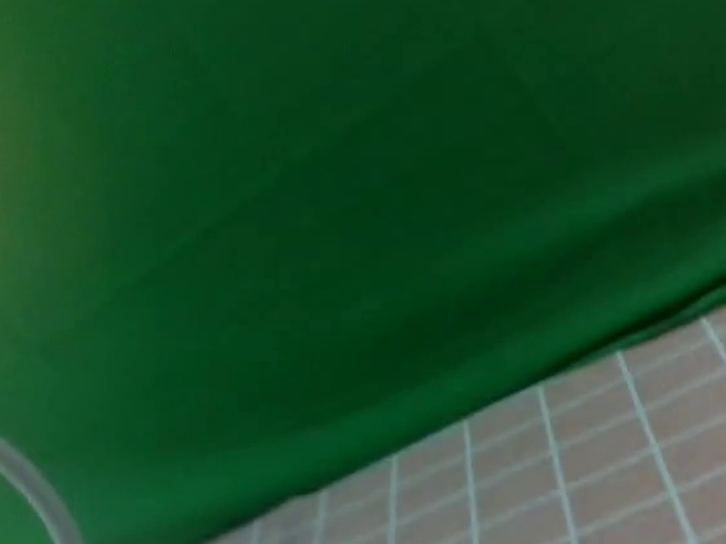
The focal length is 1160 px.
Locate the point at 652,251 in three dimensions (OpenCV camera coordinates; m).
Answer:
(0.157, -0.011, 0.637)

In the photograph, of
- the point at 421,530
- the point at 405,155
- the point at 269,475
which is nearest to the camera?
the point at 421,530

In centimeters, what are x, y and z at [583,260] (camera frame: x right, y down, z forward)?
(12.1, -0.6, 64.3)

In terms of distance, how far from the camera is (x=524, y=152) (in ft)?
2.067

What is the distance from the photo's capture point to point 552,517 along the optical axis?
52.8cm

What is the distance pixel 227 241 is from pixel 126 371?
10.1 centimetres

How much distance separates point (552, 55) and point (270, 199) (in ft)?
0.547

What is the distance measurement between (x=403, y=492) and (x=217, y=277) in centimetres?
15.9

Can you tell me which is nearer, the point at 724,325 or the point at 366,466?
the point at 724,325

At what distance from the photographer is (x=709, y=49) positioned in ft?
2.010

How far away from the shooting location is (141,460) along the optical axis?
2.268 feet

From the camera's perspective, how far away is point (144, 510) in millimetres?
693

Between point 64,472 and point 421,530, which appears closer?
point 421,530

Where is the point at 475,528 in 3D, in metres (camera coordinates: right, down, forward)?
(0.055, 0.124, 0.556)

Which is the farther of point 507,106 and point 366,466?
point 366,466

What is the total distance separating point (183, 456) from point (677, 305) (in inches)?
11.78

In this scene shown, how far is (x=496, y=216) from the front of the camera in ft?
2.103

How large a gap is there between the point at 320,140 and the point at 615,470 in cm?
23.4

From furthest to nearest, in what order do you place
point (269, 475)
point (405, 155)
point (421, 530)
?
point (269, 475)
point (405, 155)
point (421, 530)

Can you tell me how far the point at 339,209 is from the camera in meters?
0.641

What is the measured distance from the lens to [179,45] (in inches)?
24.11

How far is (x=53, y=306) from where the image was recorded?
2.164ft

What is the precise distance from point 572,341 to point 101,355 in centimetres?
26.9
